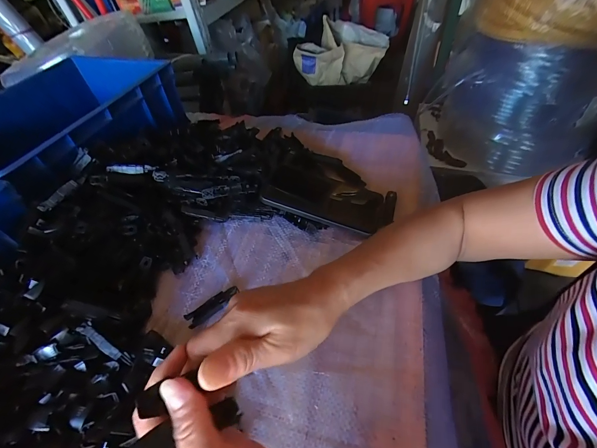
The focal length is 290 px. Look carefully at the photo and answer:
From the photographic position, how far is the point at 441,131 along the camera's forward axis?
2.871 ft

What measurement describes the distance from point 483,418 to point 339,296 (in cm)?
26.2

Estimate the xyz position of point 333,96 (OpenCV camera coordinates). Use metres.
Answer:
(0.145, -0.518, 1.183)

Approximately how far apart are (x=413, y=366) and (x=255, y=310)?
183 mm

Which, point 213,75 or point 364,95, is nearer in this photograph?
point 213,75

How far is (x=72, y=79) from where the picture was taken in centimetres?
60.2

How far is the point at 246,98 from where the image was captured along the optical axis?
3.541ft

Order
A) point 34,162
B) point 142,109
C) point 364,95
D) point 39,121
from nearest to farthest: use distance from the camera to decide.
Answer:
1. point 34,162
2. point 142,109
3. point 39,121
4. point 364,95

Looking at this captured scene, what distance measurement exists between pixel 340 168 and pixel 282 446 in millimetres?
366

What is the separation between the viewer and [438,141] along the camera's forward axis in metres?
0.866

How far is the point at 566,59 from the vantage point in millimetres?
618

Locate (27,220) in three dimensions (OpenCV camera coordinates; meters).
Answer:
(-0.321, -0.004, 0.348)

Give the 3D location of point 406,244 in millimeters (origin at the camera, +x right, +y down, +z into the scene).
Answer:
(107, 21, 288)

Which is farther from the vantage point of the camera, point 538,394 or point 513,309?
point 513,309

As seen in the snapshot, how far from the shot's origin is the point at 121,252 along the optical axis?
37.9 cm

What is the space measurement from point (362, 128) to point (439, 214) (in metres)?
0.298

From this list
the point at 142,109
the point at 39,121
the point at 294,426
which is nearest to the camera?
the point at 294,426

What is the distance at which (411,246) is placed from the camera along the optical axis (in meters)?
0.287

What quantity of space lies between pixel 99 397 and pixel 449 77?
3.729 ft

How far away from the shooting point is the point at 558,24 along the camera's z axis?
0.531m

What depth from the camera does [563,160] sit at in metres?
0.749

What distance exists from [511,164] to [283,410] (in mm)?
842
